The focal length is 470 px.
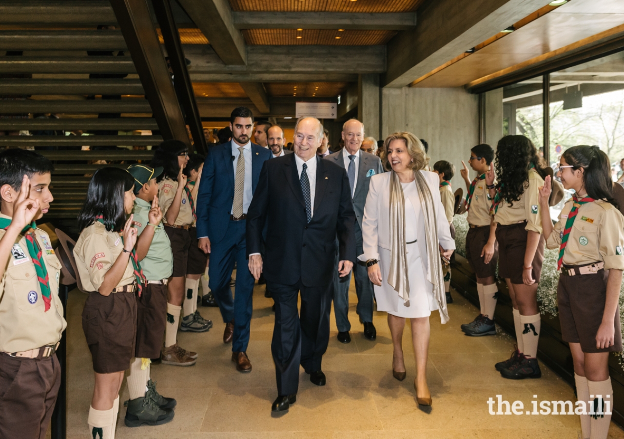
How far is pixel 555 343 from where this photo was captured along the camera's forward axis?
3629mm

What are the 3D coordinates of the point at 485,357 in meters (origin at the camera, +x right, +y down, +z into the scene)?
(1.46, 1.16, 3.93)

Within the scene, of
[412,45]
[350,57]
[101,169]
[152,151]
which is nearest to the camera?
[101,169]

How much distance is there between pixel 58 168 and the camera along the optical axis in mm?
5016

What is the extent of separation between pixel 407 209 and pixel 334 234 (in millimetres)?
522

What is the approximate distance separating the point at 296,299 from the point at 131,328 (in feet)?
3.60

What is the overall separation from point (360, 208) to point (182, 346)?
81.2 inches

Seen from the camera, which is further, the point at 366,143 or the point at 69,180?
the point at 366,143

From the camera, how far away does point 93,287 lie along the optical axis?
2.24 m

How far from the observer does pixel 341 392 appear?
10.8ft

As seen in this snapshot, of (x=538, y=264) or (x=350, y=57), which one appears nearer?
(x=538, y=264)

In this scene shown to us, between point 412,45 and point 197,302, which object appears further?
point 412,45

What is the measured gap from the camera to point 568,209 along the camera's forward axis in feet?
8.54

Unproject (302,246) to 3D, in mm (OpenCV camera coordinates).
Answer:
(-58, 171, 2992)

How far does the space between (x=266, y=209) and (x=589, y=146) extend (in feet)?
6.32

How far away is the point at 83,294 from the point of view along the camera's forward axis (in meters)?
6.02

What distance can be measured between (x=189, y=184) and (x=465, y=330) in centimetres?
301

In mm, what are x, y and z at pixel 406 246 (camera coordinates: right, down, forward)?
(630, 177, 3111)

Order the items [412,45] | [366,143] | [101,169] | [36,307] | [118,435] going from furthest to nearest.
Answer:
[412,45] > [366,143] > [118,435] > [101,169] > [36,307]

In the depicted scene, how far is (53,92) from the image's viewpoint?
448cm

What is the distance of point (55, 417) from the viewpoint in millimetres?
2338

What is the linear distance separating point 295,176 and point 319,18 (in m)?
6.11

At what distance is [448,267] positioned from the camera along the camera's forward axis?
5.63 metres
